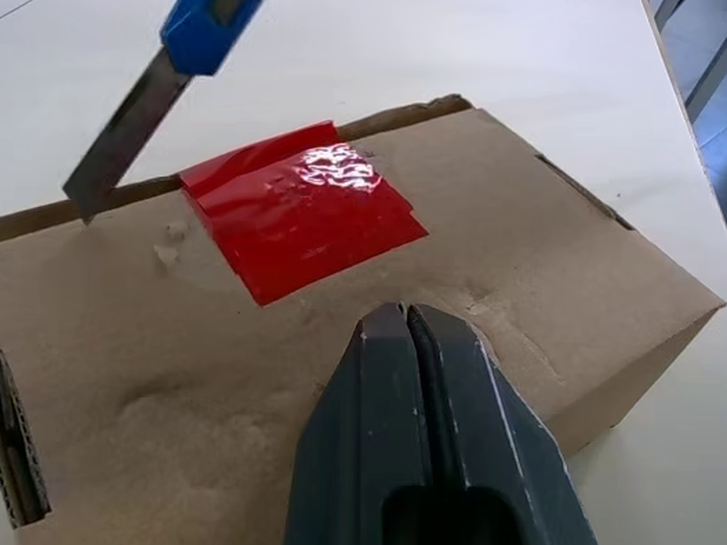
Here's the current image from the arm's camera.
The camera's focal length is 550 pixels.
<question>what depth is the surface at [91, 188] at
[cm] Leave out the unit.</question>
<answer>11.6</answer>
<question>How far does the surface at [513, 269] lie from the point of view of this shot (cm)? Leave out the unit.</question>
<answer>11.4</answer>
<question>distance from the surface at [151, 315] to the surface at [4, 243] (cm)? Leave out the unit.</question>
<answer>3.8</answer>
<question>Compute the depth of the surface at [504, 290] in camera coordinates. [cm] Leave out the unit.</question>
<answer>11.0</answer>
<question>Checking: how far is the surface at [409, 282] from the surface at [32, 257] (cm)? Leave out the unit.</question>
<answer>7.6</answer>
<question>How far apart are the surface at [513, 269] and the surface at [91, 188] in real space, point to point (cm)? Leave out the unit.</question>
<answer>9.0</answer>
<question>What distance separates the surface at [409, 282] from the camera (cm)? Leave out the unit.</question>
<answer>11.0</answer>
